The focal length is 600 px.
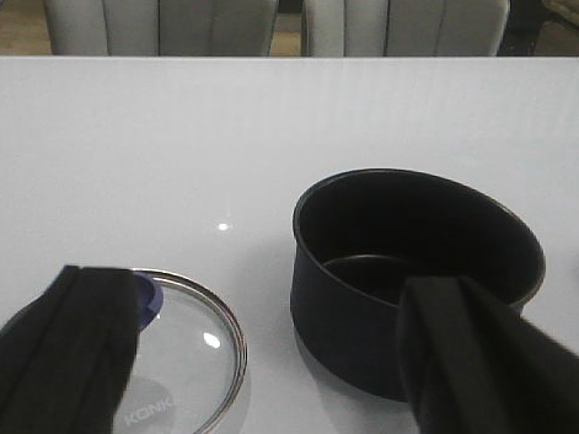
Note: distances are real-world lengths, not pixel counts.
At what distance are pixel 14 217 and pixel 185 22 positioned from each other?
880 millimetres

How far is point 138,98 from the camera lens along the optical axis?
2.511ft

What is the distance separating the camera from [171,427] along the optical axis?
1.249 feet

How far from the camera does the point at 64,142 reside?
658 millimetres

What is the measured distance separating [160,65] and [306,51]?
0.495 metres

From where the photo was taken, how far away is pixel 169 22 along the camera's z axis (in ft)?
4.297

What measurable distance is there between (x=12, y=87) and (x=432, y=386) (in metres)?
0.779

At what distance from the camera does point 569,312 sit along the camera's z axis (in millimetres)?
499

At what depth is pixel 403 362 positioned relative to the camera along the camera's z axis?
11.1 cm

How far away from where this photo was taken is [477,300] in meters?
0.101

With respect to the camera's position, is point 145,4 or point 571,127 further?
point 145,4

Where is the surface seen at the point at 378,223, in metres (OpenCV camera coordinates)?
(0.074, 0.005, 0.508)

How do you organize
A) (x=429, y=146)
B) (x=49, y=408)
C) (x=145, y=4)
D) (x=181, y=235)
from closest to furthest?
(x=49, y=408) → (x=181, y=235) → (x=429, y=146) → (x=145, y=4)

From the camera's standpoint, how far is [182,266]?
19.81 inches

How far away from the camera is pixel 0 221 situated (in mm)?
531

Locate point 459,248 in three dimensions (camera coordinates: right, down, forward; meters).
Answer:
(0.133, 0.025, 0.484)

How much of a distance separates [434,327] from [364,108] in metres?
0.727

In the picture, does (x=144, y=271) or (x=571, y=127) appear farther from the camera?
(x=571, y=127)

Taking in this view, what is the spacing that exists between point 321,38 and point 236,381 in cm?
101.5

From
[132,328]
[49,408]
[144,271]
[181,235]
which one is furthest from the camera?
[181,235]

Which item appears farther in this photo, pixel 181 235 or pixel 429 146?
pixel 429 146

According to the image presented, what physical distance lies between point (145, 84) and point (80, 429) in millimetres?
770

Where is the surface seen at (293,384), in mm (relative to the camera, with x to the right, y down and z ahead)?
(2, 111, 414)
